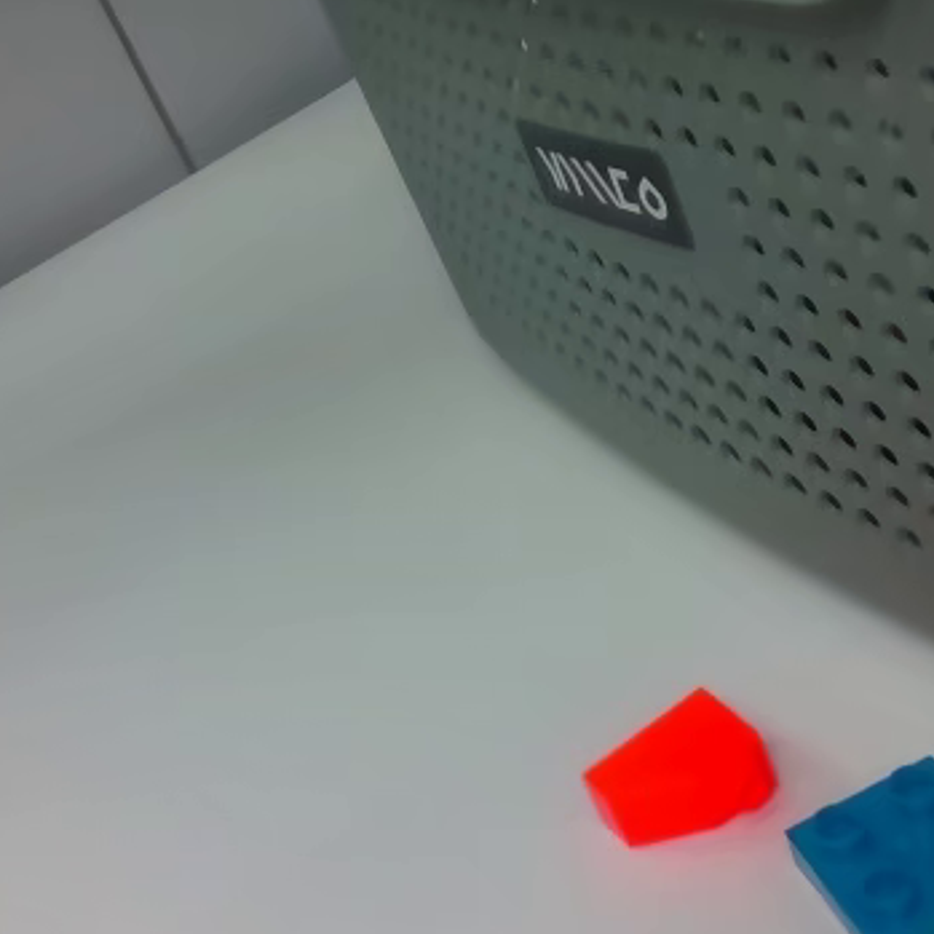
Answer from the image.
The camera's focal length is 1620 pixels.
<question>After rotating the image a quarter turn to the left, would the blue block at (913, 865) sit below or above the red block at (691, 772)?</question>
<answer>above</answer>
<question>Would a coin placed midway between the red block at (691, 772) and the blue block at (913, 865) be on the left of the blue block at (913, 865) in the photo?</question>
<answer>yes</answer>
